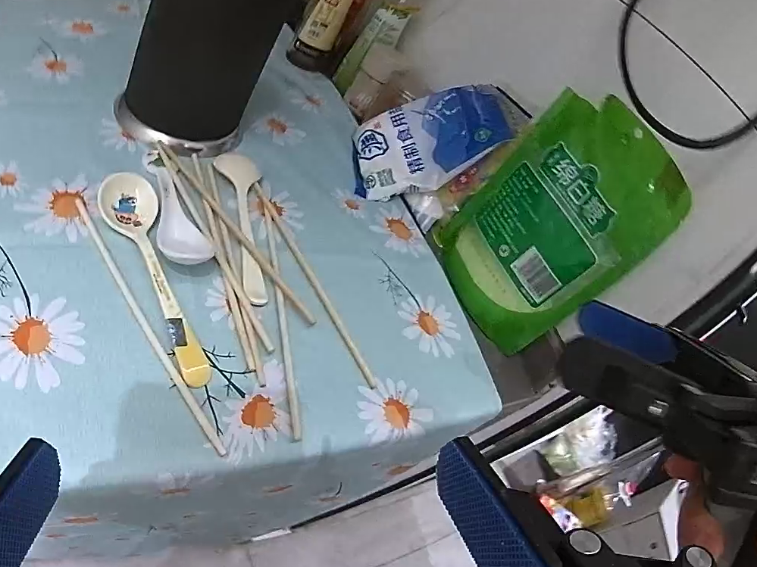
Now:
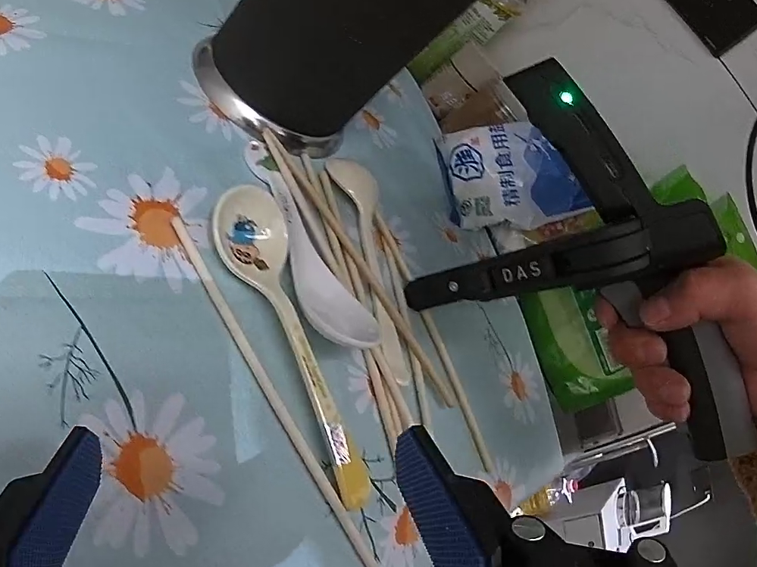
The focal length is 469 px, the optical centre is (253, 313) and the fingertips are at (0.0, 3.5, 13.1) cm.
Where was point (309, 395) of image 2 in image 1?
[158, 300]
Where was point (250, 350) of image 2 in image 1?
[117, 272]
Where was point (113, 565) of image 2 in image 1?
out of view
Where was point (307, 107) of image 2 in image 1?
[186, 120]
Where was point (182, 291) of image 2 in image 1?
[76, 240]
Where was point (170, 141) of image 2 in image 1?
[86, 157]
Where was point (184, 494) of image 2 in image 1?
[55, 355]
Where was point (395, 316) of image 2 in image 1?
[259, 258]
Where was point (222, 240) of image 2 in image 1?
[107, 209]
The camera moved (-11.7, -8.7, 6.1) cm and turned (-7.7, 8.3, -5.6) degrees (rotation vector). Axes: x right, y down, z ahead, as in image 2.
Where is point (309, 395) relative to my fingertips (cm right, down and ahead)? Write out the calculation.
In image 1: (158, 300)
Lens distortion: small
Without the rotation = (158, 300) rotated by (7.7, -8.3, 5.6) degrees = (88, 221)
Parallax in x = 88 - 309 = -221 px
Pixels from centre = 88 - 253 = -165 px
Depth = (focal length × move right - pixels from centre × move ahead) / parallax = (469 × (-11.7) - (-165) × 6.1) / (-221) = (-5487.3 - (-1006.5)) / (-221) = -4480.8 / (-221) = 20.3 cm
Right of the camera = (x - centre x) × depth / focal length = (309 - 253) × 20.3 / 469 = 2.4 cm
Down from the camera = (y - centre y) × depth / focal length = (395 - 313) × 20.3 / 469 = 3.5 cm
Offset = (right, down, depth) - fingertips = (2.4, 3.5, 20.3) - (0.0, 3.5, 13.1) = (2.4, 0.0, 7.2) cm
Between the fingers? no
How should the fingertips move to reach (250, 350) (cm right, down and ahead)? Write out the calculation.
In image 1: (117, 272)
Lens distortion: small
Without the rotation = (117, 272) rotated by (7.7, -8.3, 5.6) degrees = (44, 185)
Parallax in x = 44 - 250 = -206 px
Pixels from centre = 44 - 253 = -209 px
Depth = (focal length × move right - pixels from centre × move ahead) / parallax = (469 × (-11.7) - (-209) × 6.1) / (-206) = (-5487.3 - (-1274.9)) / (-206) = -4212.4 / (-206) = 20.4 cm
Right of the camera = (x - centre x) × depth / focal length = (250 - 253) × 20.4 / 469 = -0.1 cm
Down from the camera = (y - centre y) × depth / focal length = (350 - 313) × 20.4 / 469 = 1.6 cm
Offset = (right, down, depth) - fingertips = (-0.1, 1.6, 20.4) - (0.0, 3.5, 13.1) = (-0.1, -1.9, 7.3) cm
Between the fingers? no
